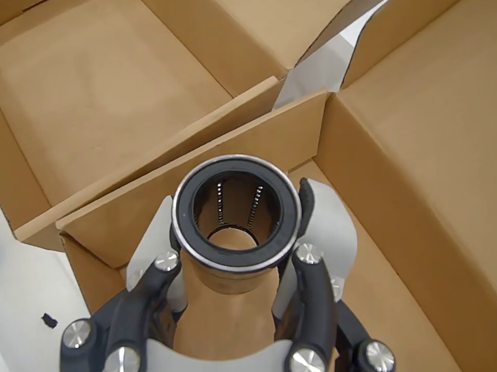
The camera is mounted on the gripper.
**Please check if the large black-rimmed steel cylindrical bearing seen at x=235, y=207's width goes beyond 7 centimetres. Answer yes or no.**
no

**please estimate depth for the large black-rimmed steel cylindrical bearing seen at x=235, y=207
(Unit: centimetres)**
approx. 13 centimetres

